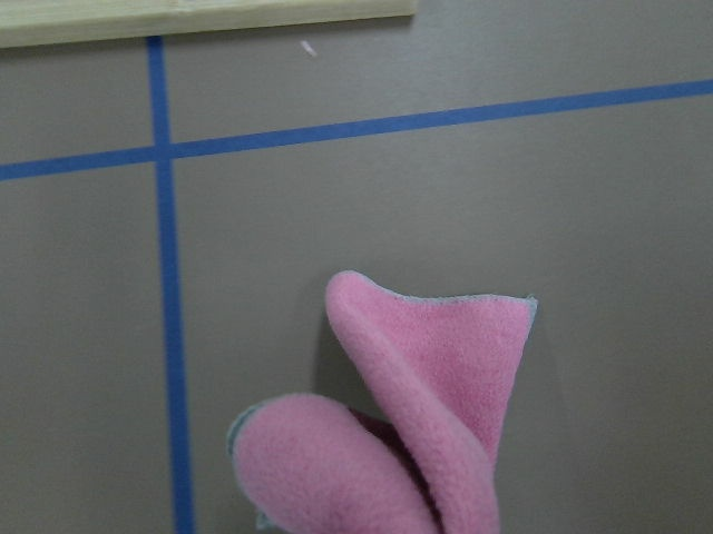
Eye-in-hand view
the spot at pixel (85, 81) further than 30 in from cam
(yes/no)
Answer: No
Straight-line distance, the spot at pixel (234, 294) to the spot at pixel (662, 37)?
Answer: ~12.4 in
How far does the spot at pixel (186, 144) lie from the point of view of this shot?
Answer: ~12.0 in
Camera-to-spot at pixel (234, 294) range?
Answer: ~11.1 in
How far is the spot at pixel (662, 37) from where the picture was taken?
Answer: ~13.1 in
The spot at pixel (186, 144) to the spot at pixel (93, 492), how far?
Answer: ~7.6 in
